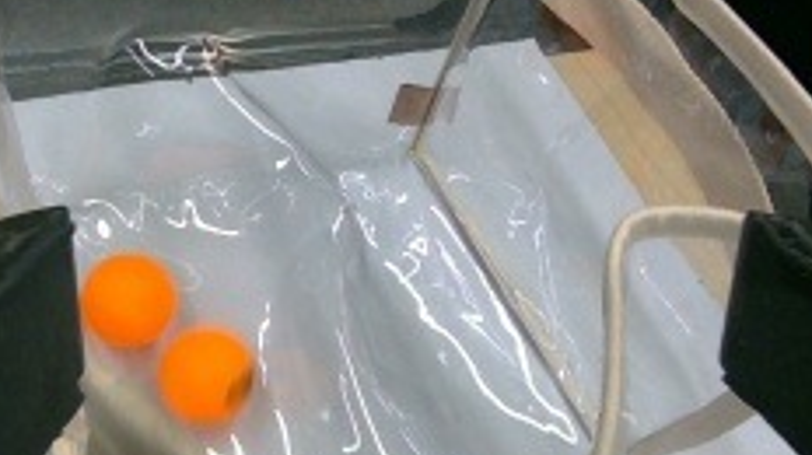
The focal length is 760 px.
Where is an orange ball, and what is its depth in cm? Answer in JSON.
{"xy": [131, 295], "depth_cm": 32.4}
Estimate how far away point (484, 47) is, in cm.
51.0
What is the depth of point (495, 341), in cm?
37.9
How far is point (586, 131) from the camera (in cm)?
48.0
